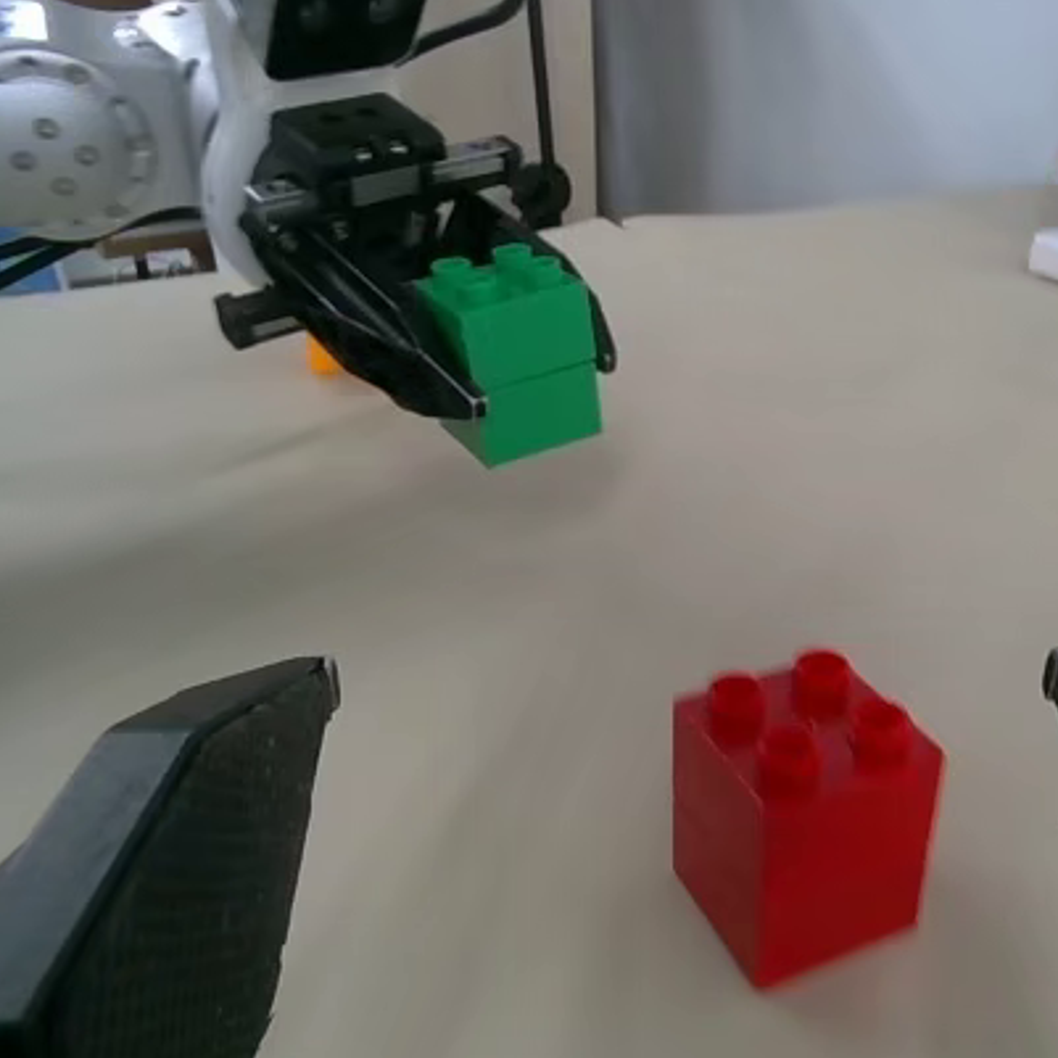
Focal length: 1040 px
Prompt: Figure out the length of the green cube @ x=550, y=410.
Response: The estimate for the length of the green cube @ x=550, y=410 is 0.037m.

Prompt: To pick up the green cube @ x=550, y=410, how wide is it across?
Response: A grasp on the green cube @ x=550, y=410 requires a jaw opening of about 0.019m.

Prompt: What's the range from the camera to the green cube @ x=550, y=410?
Response: The green cube @ x=550, y=410 appears at a camera distance of 0.259m.

